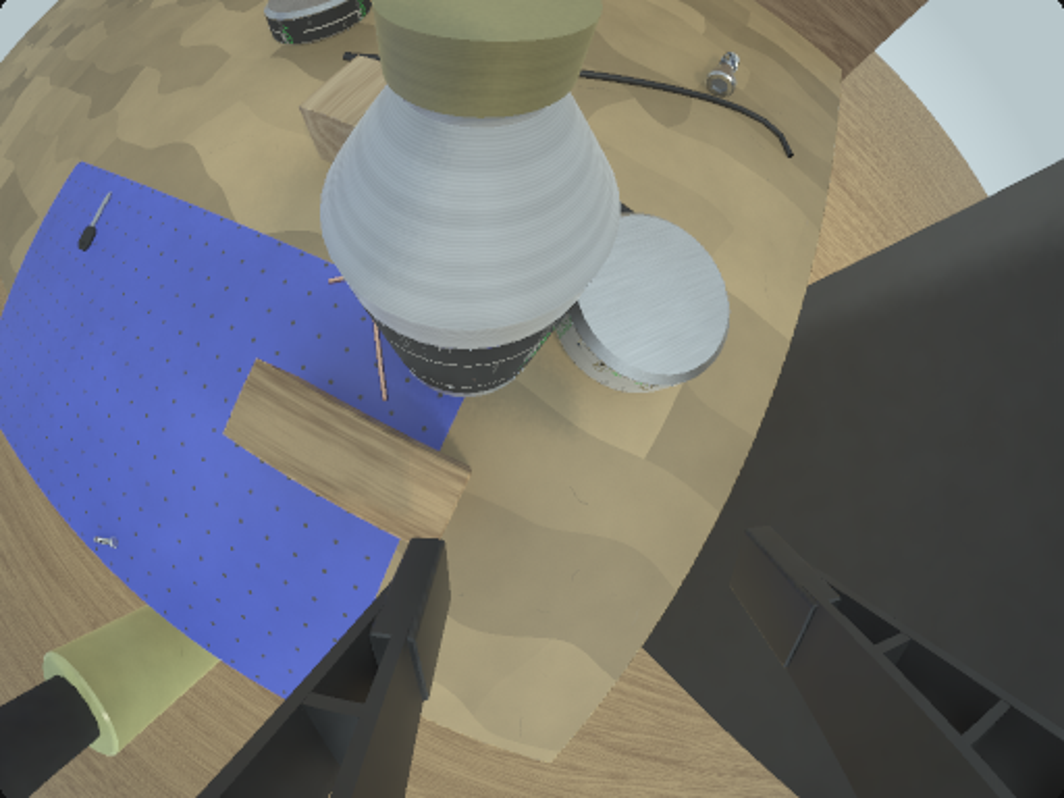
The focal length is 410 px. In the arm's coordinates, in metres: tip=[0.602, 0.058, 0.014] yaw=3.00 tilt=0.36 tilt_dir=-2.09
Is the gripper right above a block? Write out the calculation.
Block: pixel (346, 454)
Going straight down, the gripper lands at: (539, 515)
Offset right in the image ≈ -0.077 m
Offset up in the image ≈ 0.028 m
Image right, in the arm's axes = (cos(yaw), sin(yaw)) = (cos(3.00), sin(3.00)) = (-0.990, 0.141)
Image up, in the arm's axes = (-sin(yaw), cos(yaw)) = (-0.141, -0.990)
Move = offset right * image right + offset up * image up = -0.077 * (-0.990, 0.141) + 0.028 * (-0.141, -0.990) = (0.072, -0.039) m
Target = tip + move = (0.602, 0.058) + (0.072, -0.039) = (0.674, 0.019) m
Distance to move = sqrt(0.072^2 + (-0.039)^2) = 0.082 m
Lined up (within 0.02 m)? 0.082 >= 0.02, so no
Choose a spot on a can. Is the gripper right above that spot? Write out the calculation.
Can: pixel (649, 310)
Going straight down, the gripper lands at: (539, 515)
Offset right in the image ≈ 0.043 m
Offset up in the image ≈ 0.090 m
Image right, in the arm's axes = (cos(yaw), sin(yaw)) = (cos(3.00), sin(3.00)) = (-0.990, 0.141)
Image up, in the arm's axes = (-sin(yaw), cos(yaw)) = (-0.141, -0.990)
Move = offset right * image right + offset up * image up = 0.043 * (-0.990, 0.141) + 0.090 * (-0.141, -0.990) = (-0.055, -0.083) m
Target = tip + move = (0.602, 0.058) + (-0.055, -0.083) = (0.547, -0.025) m
Distance to move = sqrt((-0.055)^2 + (-0.083)^2) = 0.100 m
Lined up (within 0.02 m)? 0.100 >= 0.02, so no
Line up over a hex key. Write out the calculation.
Hex key: pixel (379, 350)
Going straight down, the gripper lands at: (539, 515)
Offset right in the image ≈ -0.075 m
Offset up in the image ≈ 0.076 m
Image right, in the arm's axes = (cos(yaw), sin(yaw)) = (cos(3.00), sin(3.00)) = (-0.990, 0.141)
Image up, in the arm's axes = (-sin(yaw), cos(yaw)) = (-0.141, -0.990)
Move = offset right * image right + offset up * image up = -0.075 * (-0.990, 0.141) + 0.076 * (-0.141, -0.990) = (0.064, -0.086) m
Target = tip + move = (0.602, 0.058) + (0.064, -0.086) = (0.666, -0.028) m
Distance to move = sqrt(0.064^2 + (-0.086)^2) = 0.107 m
Lined up already (within 0.02 m)? 0.107 >= 0.02, so no
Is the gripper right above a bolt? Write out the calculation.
Bolt: pixel (722, 77)
Going straight down, the gripper lands at: (539, 515)
Offset right in the image ≈ 0.141 m
Offset up in the image ≈ 0.305 m
Image right, in the arm's axes = (cos(yaw), sin(yaw)) = (cos(3.00), sin(3.00)) = (-0.990, 0.141)
Image up, in the arm's axes = (-sin(yaw), cos(yaw)) = (-0.141, -0.990)
Move = offset right * image right + offset up * image up = 0.141 * (-0.990, 0.141) + 0.305 * (-0.141, -0.990) = (-0.183, -0.282) m
Target = tip + move = (0.602, 0.058) + (-0.183, -0.282) = (0.419, -0.224) m
Distance to move = sqrt((-0.183)^2 + (-0.282)^2) = 0.336 m
Lined up (within 0.02 m)? 0.336 >= 0.02, so no
